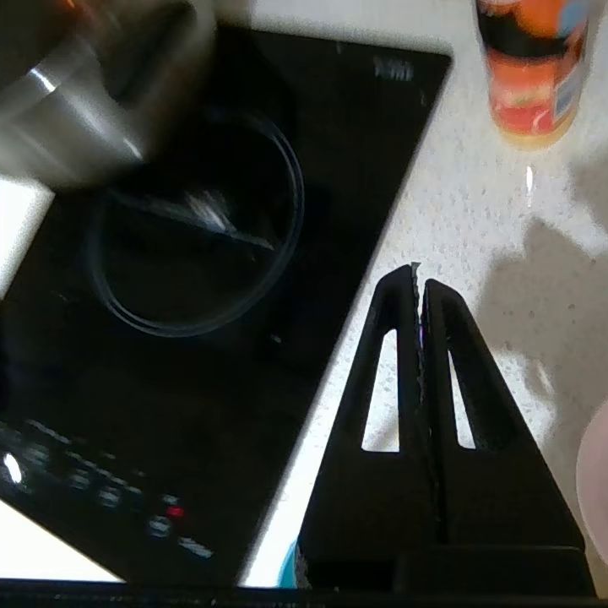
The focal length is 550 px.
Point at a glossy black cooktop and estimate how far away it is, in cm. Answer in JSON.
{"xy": [170, 317], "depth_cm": 40.1}
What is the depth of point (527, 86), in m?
0.30
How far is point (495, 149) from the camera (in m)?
0.37
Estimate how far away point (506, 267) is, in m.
0.35
